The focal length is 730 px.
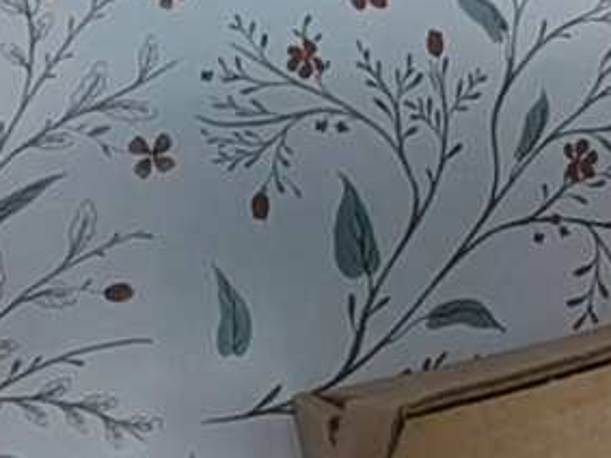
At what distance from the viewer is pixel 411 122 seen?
236mm

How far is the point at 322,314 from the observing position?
0.221m

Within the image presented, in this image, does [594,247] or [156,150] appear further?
[594,247]

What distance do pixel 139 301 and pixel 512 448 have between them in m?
0.121

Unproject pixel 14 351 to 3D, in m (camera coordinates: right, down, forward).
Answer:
(-0.084, 0.037, 0.201)

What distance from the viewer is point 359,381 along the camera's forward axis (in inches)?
8.69

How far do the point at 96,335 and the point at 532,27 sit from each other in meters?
0.183

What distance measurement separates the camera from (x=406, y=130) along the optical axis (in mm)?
236

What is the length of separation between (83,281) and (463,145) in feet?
0.421

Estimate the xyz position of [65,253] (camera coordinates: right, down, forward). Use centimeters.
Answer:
(-7.0, 0.8, 20.8)

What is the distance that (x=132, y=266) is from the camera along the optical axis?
21.1 centimetres

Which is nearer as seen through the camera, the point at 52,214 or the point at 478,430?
the point at 478,430

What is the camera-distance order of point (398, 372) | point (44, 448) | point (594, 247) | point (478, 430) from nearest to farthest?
point (478, 430), point (44, 448), point (398, 372), point (594, 247)

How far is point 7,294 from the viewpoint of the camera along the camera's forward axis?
20.2 cm

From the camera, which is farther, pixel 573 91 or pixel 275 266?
pixel 573 91

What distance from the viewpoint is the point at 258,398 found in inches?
8.39

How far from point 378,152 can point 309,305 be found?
0.176ft

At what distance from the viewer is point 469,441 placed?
0.125m

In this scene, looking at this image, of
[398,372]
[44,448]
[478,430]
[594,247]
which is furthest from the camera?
[594,247]

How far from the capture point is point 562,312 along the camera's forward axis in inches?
9.36

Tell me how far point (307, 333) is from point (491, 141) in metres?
0.089

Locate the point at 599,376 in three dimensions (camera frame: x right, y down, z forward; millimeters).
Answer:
(54, 29, 130)

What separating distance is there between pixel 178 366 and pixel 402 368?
0.068 m
